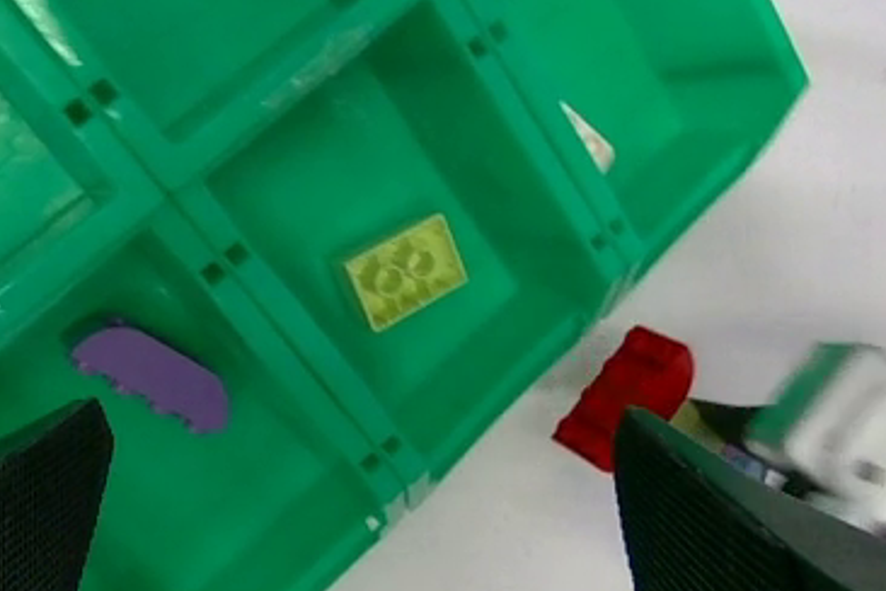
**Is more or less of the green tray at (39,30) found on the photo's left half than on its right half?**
more

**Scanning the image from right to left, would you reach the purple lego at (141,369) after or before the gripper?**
after

